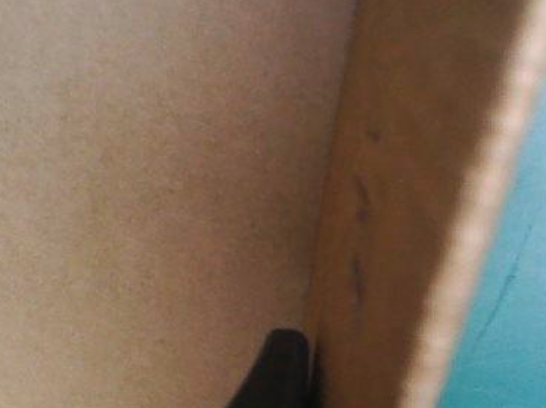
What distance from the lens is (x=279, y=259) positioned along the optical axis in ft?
0.579

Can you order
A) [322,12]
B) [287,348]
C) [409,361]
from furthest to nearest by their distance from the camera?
[322,12]
[287,348]
[409,361]

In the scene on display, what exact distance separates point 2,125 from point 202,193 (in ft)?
0.161

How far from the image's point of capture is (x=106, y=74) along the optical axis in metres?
0.170

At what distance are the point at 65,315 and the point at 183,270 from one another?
0.033 meters

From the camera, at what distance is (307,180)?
171 millimetres

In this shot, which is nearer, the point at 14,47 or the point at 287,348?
the point at 287,348

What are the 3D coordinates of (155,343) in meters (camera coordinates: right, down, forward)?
(-0.029, 0.035, 0.187)

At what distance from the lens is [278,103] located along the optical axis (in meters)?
0.168

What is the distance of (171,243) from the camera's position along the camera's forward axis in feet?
0.587

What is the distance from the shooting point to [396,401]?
63 mm

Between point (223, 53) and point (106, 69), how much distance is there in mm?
27

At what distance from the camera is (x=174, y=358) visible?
0.188 m

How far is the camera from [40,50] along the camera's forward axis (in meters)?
0.171

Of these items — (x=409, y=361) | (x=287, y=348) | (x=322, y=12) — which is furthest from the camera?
(x=322, y=12)

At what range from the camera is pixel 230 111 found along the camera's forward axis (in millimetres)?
170

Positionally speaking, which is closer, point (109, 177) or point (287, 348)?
point (287, 348)

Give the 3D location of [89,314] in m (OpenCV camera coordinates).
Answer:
(-0.046, 0.028, 0.187)

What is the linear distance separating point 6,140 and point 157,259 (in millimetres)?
45

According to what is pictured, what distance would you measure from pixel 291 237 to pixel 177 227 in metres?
0.028

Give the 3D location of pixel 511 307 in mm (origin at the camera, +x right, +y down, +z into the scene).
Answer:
(58, 25, 176)

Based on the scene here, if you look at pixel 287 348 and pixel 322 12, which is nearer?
pixel 287 348

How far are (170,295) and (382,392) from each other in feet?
0.395
